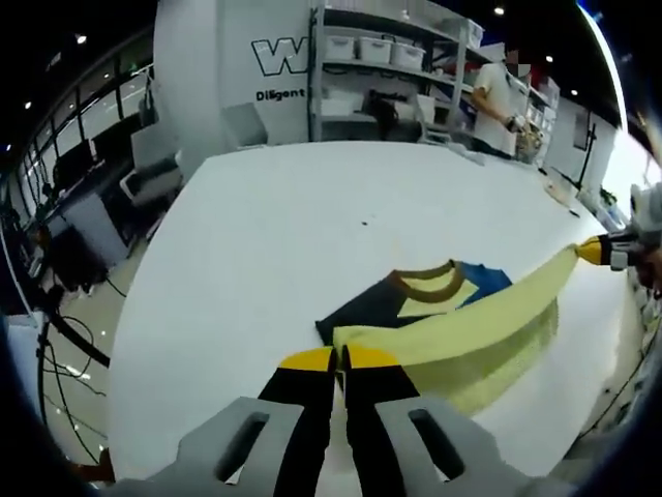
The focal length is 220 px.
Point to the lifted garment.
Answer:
[465,331]

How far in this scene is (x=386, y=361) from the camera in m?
0.084

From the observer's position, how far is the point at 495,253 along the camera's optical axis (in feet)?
1.237

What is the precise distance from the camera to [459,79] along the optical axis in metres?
1.499

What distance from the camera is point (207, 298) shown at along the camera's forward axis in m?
0.286

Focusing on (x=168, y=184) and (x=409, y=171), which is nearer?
(x=409, y=171)

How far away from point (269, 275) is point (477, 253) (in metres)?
0.391

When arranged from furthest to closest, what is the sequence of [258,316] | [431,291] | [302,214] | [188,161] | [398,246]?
[188,161] → [302,214] → [398,246] → [431,291] → [258,316]

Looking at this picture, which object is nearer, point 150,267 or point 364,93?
point 150,267

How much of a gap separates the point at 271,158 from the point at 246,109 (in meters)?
1.302

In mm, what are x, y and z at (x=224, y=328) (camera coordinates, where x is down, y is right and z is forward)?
(107, -148, 254)

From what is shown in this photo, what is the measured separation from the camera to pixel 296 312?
282 mm

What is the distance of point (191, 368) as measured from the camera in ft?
0.671

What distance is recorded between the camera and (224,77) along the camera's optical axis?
1551 mm

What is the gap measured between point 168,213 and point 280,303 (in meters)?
0.442

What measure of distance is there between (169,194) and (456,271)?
203.2cm

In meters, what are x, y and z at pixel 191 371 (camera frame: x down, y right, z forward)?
(0.155, -0.182, 0.202)

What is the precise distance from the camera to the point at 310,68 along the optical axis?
1.785 meters
